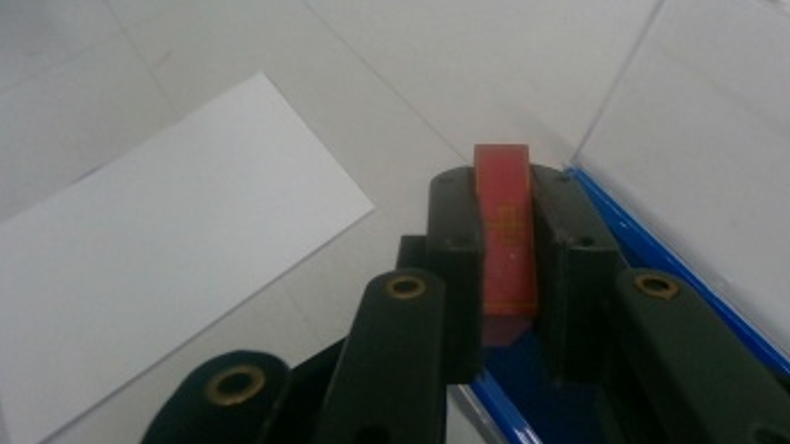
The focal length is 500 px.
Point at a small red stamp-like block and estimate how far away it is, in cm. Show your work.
Position in the image: (500, 161)
Endpoints: (501, 146), (511, 342)
Span in the image = √((511 - 501)² + (342 - 146)²) = 196 px
Actual span ≈ 4.1 cm
Distance from the camera = focal length × actual span / span in the image = 500 × 4.1 / 196 = 10.5 cm
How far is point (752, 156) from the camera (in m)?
0.209
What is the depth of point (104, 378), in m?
0.180
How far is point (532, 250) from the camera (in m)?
0.091
